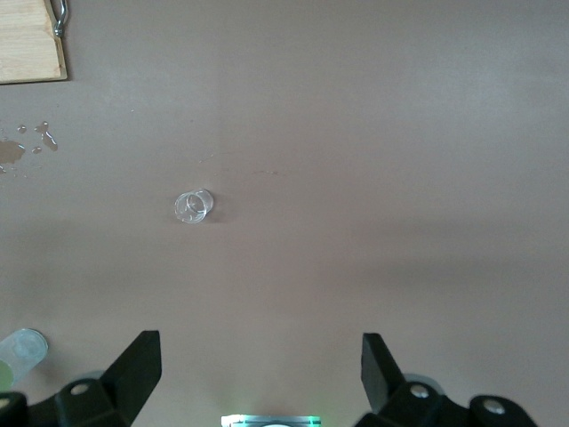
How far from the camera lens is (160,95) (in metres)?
0.547

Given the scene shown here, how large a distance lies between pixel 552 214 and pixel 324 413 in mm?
553

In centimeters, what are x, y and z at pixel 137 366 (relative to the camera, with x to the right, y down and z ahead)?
(-5.5, 5.6, 12.5)

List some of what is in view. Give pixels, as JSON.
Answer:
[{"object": "small clear glass", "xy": [193, 207]}]

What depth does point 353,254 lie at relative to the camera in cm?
60.3

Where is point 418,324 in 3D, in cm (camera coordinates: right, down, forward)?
(24.3, 20.1, 63.1)

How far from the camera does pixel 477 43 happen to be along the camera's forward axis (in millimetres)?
525

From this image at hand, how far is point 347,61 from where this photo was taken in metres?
0.533

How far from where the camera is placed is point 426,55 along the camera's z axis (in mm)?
530

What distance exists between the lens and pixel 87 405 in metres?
0.096

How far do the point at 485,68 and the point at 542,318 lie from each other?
459 millimetres

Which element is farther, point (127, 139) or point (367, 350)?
point (127, 139)

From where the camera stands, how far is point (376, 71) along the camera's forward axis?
0.536 m

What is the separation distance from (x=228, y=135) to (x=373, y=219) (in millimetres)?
280

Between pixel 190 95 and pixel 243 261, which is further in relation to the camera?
pixel 243 261

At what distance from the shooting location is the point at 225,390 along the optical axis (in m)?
0.666

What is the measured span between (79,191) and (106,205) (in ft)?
0.164

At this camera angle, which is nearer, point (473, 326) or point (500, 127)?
point (500, 127)
